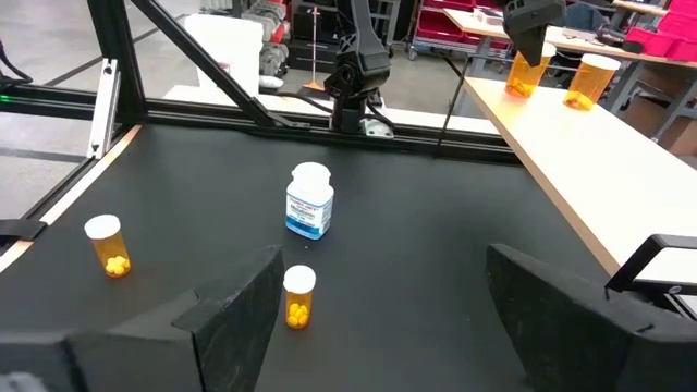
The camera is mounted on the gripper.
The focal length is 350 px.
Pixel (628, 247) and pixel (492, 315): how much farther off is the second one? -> 11.6 cm
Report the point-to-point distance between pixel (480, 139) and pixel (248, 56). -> 188.6 cm
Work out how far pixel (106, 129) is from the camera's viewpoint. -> 51.2 cm
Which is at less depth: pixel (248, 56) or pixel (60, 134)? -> Pixel (60, 134)
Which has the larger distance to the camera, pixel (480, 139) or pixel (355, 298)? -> Pixel (480, 139)
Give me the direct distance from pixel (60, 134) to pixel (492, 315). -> 66.3 cm
